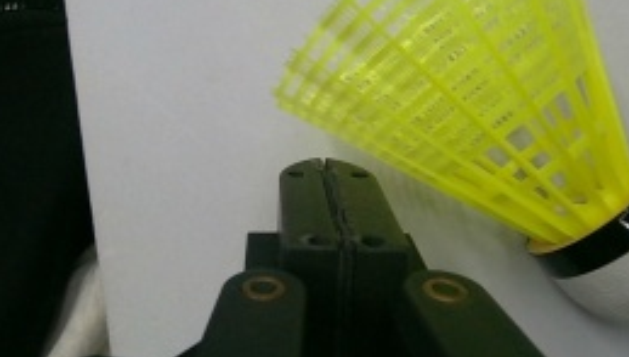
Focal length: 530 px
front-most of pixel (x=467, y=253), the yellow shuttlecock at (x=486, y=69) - the yellow shuttlecock at (x=486, y=69)
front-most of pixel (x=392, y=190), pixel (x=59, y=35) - pixel (x=392, y=190)
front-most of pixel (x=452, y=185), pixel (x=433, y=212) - pixel (x=452, y=185)
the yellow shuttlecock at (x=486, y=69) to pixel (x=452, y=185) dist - 2.3 cm
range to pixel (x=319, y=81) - 9.6 cm
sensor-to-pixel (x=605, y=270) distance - 9.7 cm
